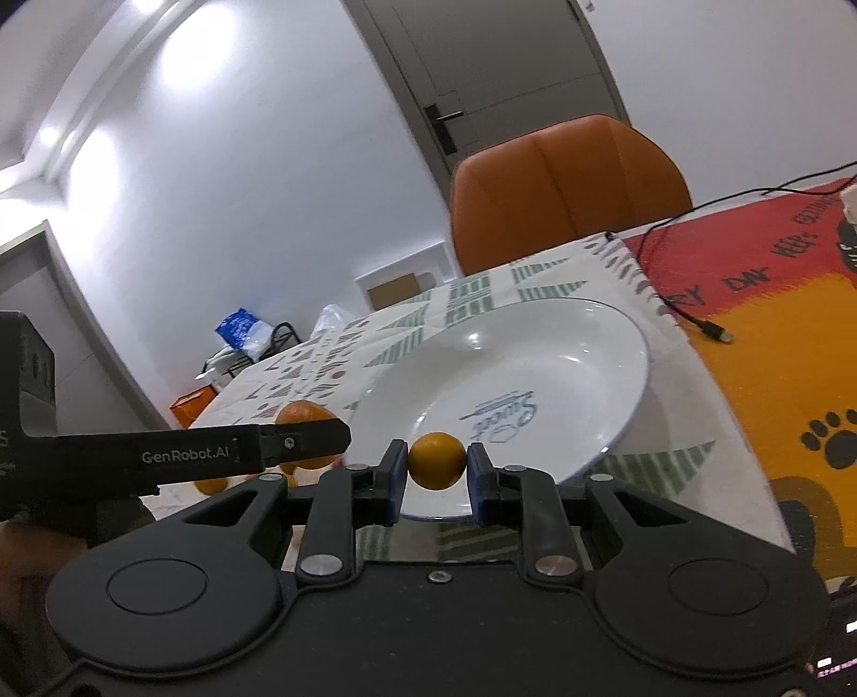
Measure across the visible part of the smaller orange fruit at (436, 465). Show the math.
Physical size ~ 2.0 cm
Endpoints: (436, 432), (436, 490)
Size in pixels = 490 - 432 = 58 px
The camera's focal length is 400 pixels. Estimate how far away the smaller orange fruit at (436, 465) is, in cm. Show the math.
Distance from the camera = focal length * physical size / size in pixels = 400 * 2.0 / 58 = 13.8 cm
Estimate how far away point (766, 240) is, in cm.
30.9
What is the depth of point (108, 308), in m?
2.091
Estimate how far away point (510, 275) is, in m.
0.491
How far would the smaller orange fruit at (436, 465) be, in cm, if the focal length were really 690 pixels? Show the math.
Distance from the camera = focal length * physical size / size in pixels = 690 * 2.0 / 58 = 23.8 cm
